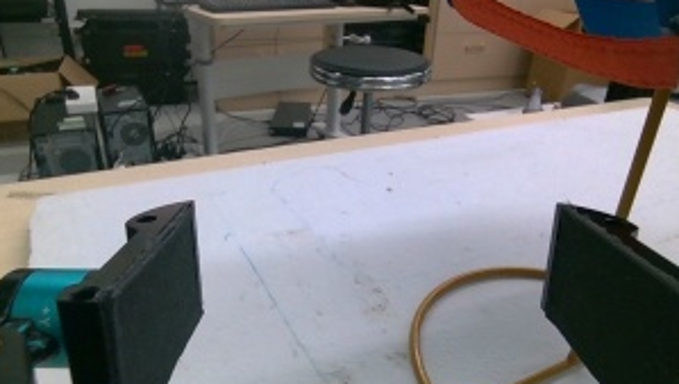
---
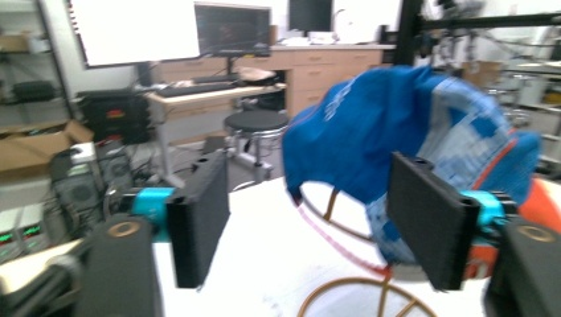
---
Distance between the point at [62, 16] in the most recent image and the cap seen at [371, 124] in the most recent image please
Roughly 3.035 metres in a straight line.
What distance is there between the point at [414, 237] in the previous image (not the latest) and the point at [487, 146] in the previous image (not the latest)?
The distance is about 0.218 metres.
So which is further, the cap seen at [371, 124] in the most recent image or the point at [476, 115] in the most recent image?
Looks like the cap seen at [371, 124] in the most recent image.
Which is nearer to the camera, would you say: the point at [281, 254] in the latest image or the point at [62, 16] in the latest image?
The point at [281, 254] in the latest image is closest.
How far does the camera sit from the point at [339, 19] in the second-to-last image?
Looks like 1.582 metres.
